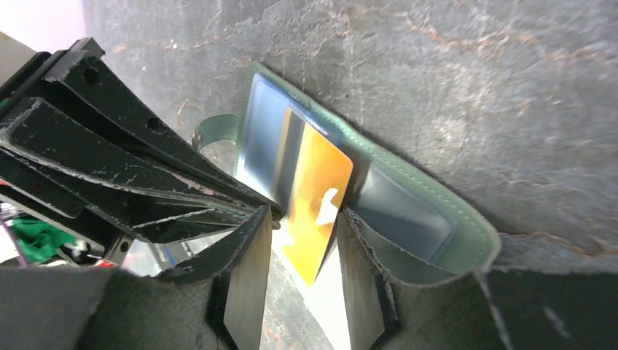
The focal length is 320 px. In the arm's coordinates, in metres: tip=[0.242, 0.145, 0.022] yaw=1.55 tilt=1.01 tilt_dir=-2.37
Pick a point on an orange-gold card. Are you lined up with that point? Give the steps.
Orange-gold card: at (323, 173)
Going straight down, the gripper lands at: (321, 205)
Offset right in the picture ≈ 0.001 m
Offset up in the picture ≈ 0.017 m
Picture right, in the arm's axes = (cos(yaw), sin(yaw)) = (cos(1.55), sin(1.55)) = (0.021, 1.000)
Picture up, in the arm's axes = (-sin(yaw), cos(yaw)) = (-1.000, 0.021)
Move = offset right * picture right + offset up * picture up = 0.001 * (0.021, 1.000) + 0.017 * (-1.000, 0.021) = (-0.017, 0.001) m
Target = tip + move = (0.242, 0.145) + (-0.017, 0.001) = (0.225, 0.146) m
Distance to move = sqrt((-0.017)^2 + 0.001^2) = 0.017 m
Lined up (within 0.02 m)? 0.017 < 0.02, so yes
